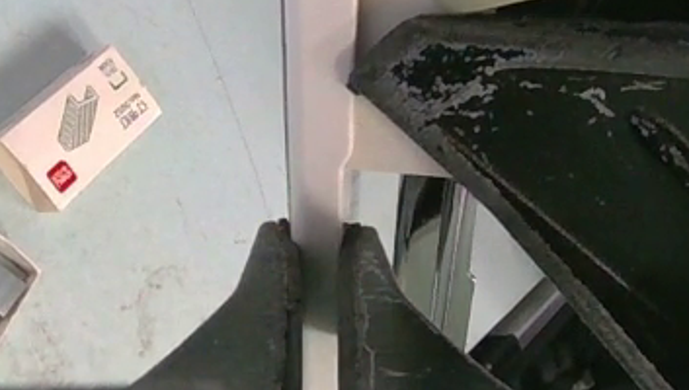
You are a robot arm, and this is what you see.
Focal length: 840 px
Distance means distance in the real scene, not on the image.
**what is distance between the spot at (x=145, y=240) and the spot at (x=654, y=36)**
9.3 in

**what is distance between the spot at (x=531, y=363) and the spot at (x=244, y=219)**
8.2 in

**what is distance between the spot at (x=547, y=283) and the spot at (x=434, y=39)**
16.5 in

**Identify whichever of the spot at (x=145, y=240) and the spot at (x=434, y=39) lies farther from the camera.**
the spot at (x=145, y=240)

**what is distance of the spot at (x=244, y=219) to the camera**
13.6 in

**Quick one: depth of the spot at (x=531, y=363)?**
18.5 in

